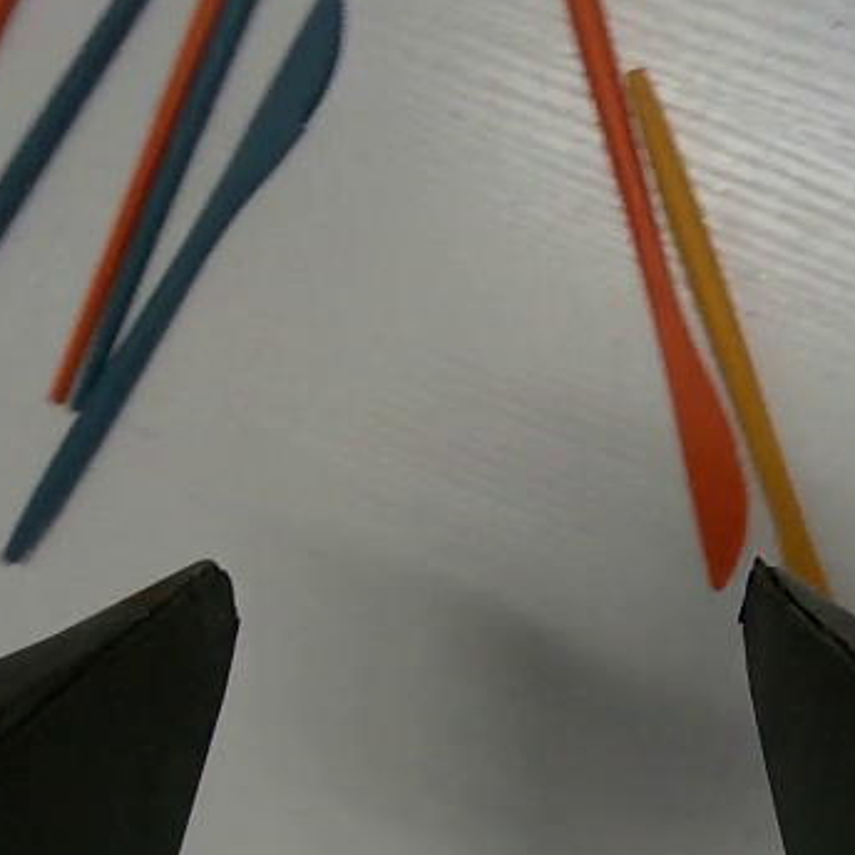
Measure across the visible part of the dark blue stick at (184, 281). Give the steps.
Actual size ≈ 17.8 cm
Edge pixels: (29, 553), (341, 10)
Apparent size = √((341 - 29)² + (553 - 10)²) = 626 px
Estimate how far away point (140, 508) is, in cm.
27.8
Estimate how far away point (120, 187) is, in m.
0.27
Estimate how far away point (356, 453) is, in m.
0.26
